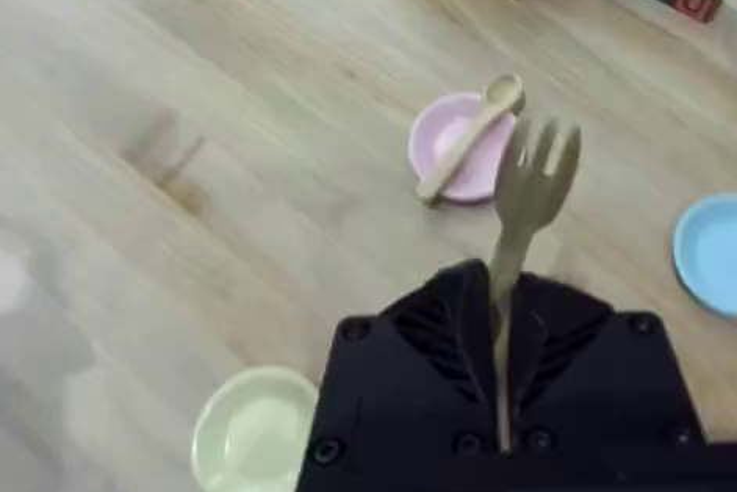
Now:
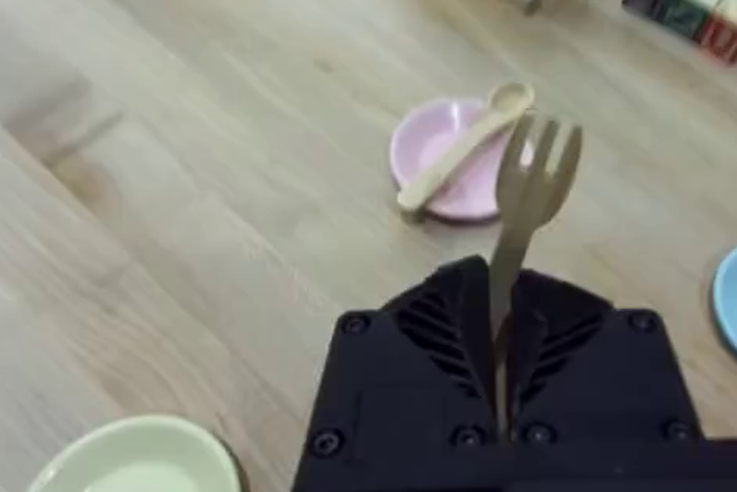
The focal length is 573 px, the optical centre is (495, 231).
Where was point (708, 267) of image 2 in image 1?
[671, 222]
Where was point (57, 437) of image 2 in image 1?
[208, 382]
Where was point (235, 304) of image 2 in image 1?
[308, 282]
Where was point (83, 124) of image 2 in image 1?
[176, 150]
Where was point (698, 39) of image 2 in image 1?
[673, 3]
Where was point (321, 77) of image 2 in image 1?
[347, 85]
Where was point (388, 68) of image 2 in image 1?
[401, 68]
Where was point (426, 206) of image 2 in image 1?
[441, 193]
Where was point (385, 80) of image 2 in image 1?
[399, 81]
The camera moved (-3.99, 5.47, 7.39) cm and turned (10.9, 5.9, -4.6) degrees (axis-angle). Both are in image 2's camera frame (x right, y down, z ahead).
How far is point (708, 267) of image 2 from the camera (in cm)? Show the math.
In image 1: (671, 222)
Lens distortion: small
With the camera's turn undone = (671, 222) rotated by (-10.9, -5.9, 4.6) degrees = (606, 343)
Disparity in x = 606 - 708 = -102 px
Pixels from centre = 606 - 495 = 111 px
Depth = (focal length * move right - pixels from centre * move ahead) / disparity = (573 * (-3.99) - 111 * 7.39) / (-102) = (-2286.27 - 820.29) / (-102) = -3106.56 / (-102) = 30.5 cm
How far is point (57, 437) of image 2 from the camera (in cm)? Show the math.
In image 1: (208, 382)
Lens distortion: small
With the camera's turn undone = (208, 382) rotated by (-10.9, -5.9, 4.6) degrees = (88, 490)
Disparity in y = 490 - 437 = 53 px
Pixels from centre = 490 - 231 = 259 px
Depth = (focal length * move down - pixels from centre * move ahead) / disparity = (573 * 5.47 - 259 * 7.39) / 53 = (3134.31 - 1914.01) / 53 = 1220.3 / 53 = 23.0 cm
